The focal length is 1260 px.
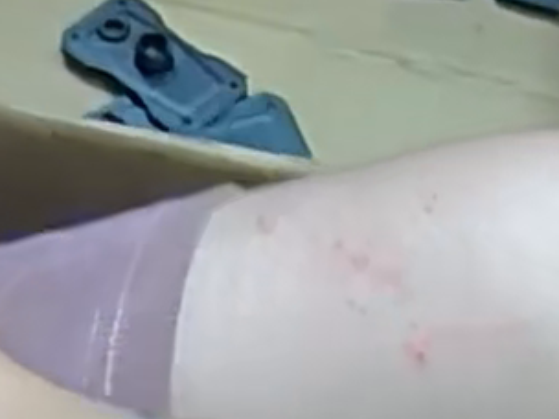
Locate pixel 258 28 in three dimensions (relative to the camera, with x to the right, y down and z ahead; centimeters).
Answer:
(-1.3, -11.4, 79.8)

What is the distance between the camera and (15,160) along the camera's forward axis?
0.50 metres

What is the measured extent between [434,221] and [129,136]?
20.7 cm

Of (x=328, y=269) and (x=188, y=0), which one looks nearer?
(x=328, y=269)

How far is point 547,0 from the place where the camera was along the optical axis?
0.78 metres

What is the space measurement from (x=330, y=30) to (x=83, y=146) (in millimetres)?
330

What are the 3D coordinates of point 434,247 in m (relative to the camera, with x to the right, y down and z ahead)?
(0.038, 0.009, 0.304)

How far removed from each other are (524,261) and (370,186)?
1.81 inches

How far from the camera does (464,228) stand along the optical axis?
1.002 feet

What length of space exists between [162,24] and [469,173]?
0.50m

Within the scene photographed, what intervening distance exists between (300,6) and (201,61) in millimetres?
75

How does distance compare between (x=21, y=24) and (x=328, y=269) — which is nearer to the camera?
(x=328, y=269)

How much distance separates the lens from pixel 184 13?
2.638 ft

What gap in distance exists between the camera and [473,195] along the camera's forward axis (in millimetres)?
310

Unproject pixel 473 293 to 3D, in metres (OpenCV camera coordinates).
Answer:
(0.046, 0.020, 0.298)

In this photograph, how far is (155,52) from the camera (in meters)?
0.76

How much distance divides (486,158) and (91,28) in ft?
1.68

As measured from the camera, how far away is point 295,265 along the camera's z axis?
316 millimetres

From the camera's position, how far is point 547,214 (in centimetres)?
30.2

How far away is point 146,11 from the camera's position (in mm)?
794
